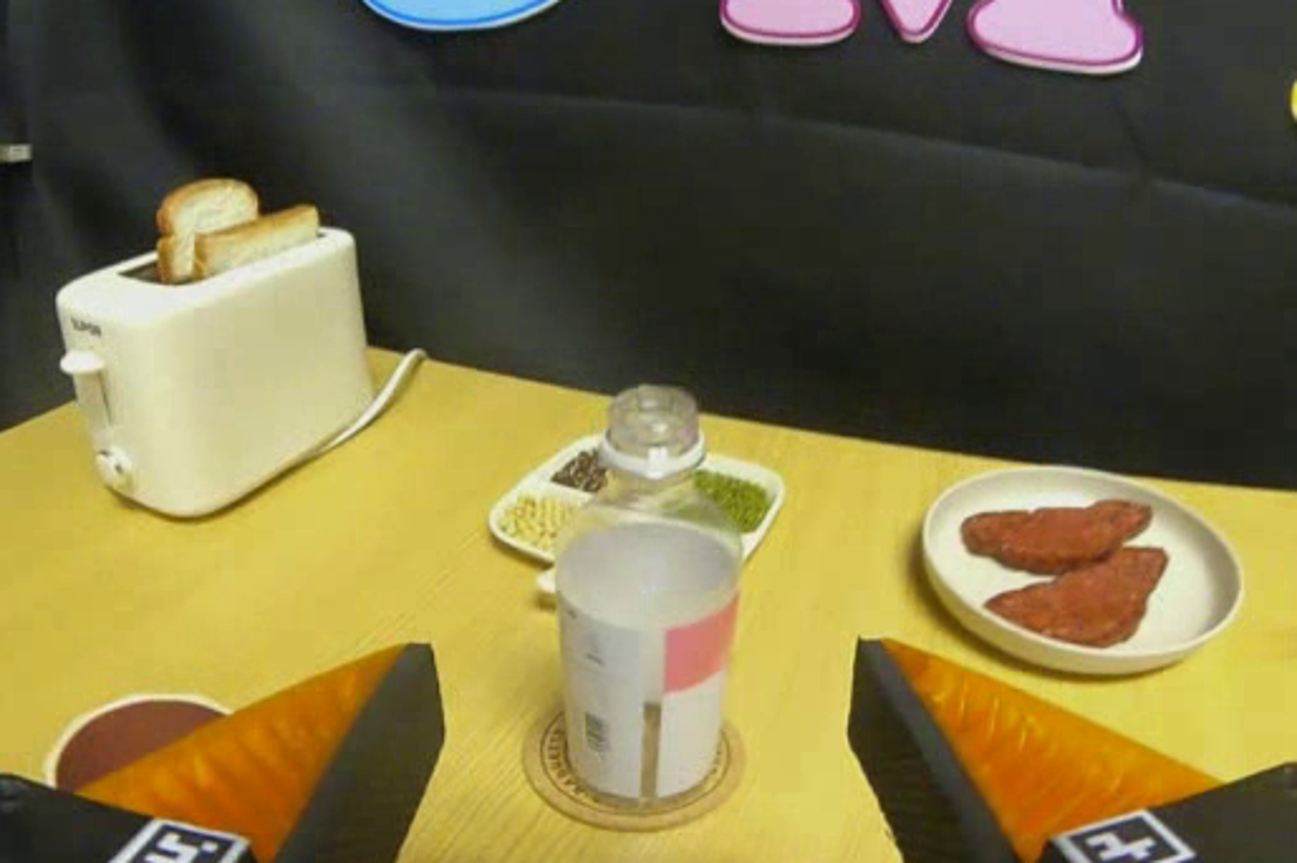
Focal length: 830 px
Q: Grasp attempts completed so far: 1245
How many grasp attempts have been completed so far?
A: So far, 1245 grasp attempts have been completed.
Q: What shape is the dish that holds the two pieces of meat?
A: The dish is round.
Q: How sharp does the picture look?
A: Slightly soft and blurry
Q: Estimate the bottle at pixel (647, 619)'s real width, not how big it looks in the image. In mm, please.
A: roughly 54mm
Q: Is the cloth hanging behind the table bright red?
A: No, the cloth behind the table is black.
